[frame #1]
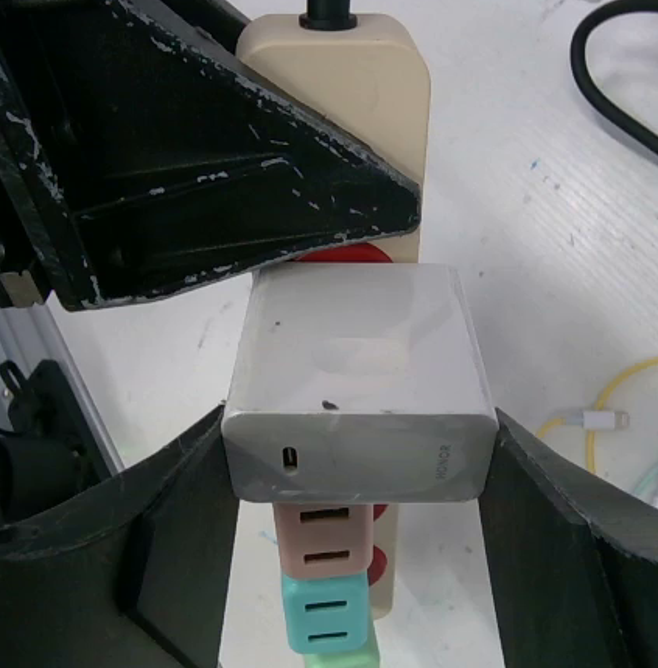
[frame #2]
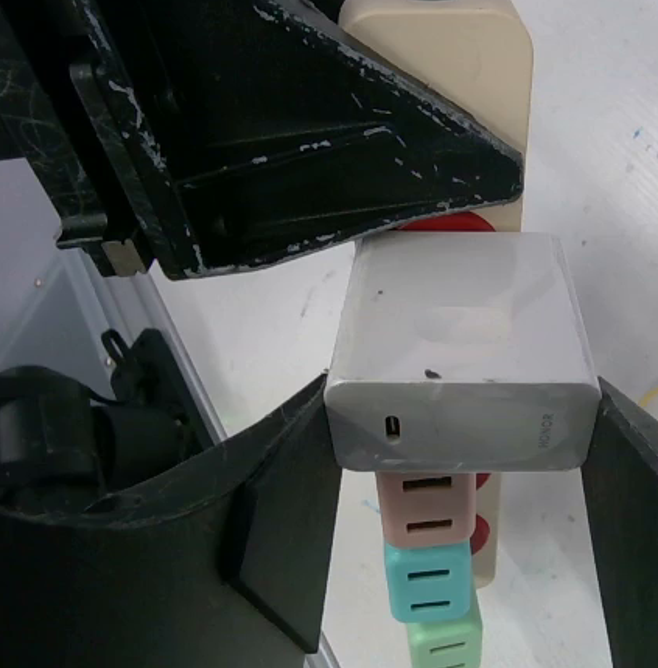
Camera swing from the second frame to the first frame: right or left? right
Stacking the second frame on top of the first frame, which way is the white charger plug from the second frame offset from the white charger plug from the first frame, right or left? right
